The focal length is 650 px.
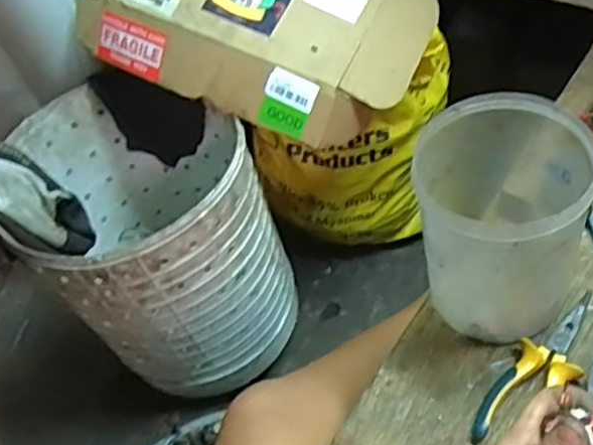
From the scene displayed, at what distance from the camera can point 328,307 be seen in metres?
1.015

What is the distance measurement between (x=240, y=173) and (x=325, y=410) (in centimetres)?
25.2

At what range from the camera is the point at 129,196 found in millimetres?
923

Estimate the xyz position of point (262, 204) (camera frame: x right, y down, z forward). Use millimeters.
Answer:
(-35, -21, 776)

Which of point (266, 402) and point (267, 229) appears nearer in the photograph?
point (266, 402)

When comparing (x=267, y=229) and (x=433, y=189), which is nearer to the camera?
(x=433, y=189)

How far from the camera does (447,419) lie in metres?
0.530

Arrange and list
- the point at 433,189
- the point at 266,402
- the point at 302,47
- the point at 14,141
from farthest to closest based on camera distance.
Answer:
the point at 14,141 → the point at 302,47 → the point at 266,402 → the point at 433,189

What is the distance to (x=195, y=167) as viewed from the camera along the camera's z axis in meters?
0.903

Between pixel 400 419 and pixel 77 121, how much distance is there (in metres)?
0.514

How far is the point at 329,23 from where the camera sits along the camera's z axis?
0.704 metres

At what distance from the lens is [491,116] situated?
0.527 meters

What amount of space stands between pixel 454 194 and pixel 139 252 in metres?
0.299

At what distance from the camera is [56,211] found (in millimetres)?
767

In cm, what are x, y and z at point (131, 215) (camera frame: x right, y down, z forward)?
(-21.6, -1.0, 94.1)

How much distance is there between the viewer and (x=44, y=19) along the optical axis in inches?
31.79

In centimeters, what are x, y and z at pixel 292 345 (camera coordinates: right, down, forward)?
(-0.1, 18.0, 97.9)

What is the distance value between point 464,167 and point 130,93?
0.434m

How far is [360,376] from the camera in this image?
64.7 cm

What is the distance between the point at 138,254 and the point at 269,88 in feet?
0.690

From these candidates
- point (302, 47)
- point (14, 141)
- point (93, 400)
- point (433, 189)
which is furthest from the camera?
point (93, 400)

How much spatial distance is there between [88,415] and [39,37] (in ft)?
1.664

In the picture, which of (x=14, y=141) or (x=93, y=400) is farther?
(x=93, y=400)
